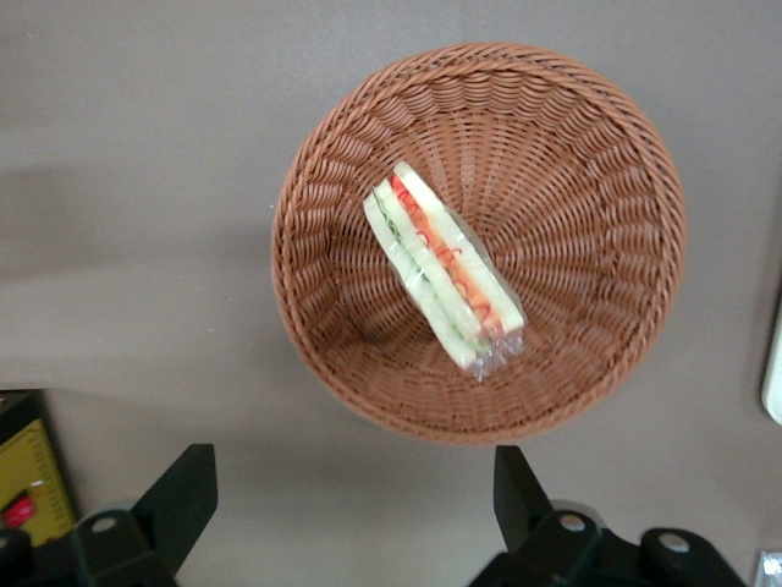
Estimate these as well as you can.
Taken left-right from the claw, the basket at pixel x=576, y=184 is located 0.150m right.
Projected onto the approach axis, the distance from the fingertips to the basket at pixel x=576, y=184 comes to 0.212m.
